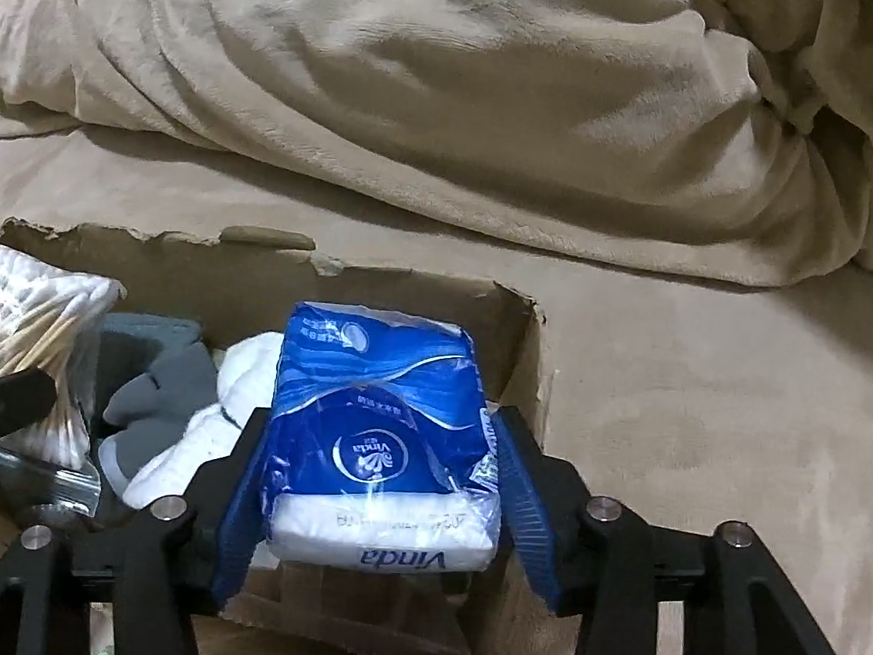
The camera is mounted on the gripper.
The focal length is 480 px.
I'd like to know the width of the blue Vinda tissue pack. [inches] A rough figure will do. Answer: 2 in
